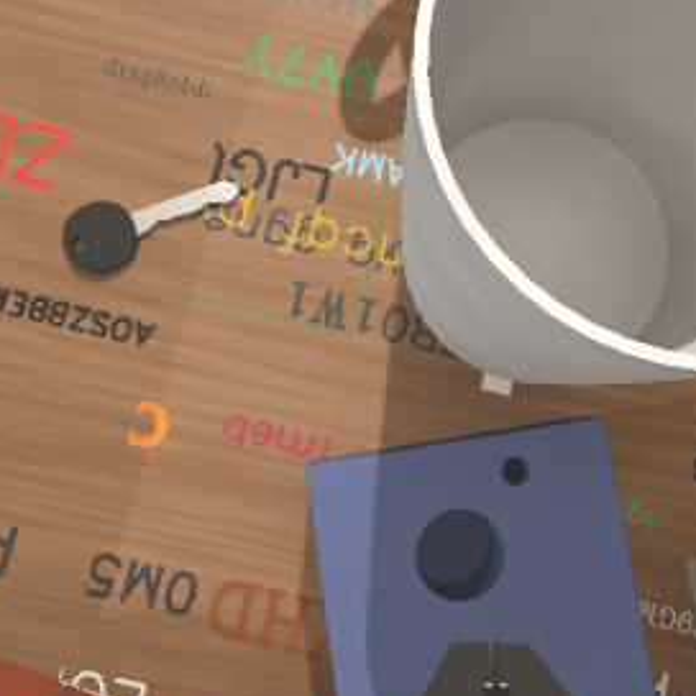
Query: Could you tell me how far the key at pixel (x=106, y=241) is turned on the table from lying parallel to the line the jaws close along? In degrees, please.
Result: ~14 degrees
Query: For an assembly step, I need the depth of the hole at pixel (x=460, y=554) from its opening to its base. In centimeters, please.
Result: ~2.7 cm
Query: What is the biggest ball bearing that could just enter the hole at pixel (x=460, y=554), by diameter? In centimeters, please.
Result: ~2.2 cm
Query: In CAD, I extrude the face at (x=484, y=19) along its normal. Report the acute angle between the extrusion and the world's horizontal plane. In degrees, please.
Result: ~2 degrees
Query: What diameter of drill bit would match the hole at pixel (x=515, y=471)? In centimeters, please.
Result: ~0.7 cm
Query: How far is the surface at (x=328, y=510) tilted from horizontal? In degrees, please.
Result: ~0 degrees
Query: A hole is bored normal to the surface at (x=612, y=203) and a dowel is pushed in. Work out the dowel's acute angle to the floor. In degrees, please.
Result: ~90 degrees
